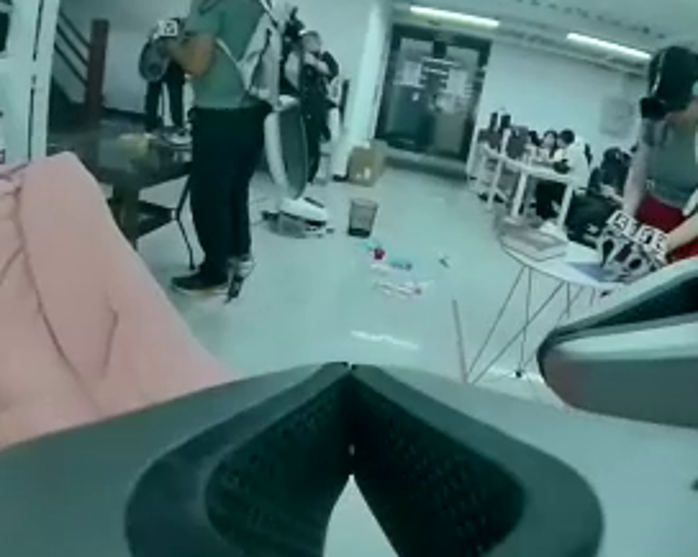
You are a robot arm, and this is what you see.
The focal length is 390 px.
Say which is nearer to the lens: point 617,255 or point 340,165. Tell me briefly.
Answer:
Point 617,255, it seems.
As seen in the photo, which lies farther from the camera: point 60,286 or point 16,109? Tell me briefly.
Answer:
Point 16,109 is further away.
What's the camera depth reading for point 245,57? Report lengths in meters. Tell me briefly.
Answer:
Roughly 1.27 m.
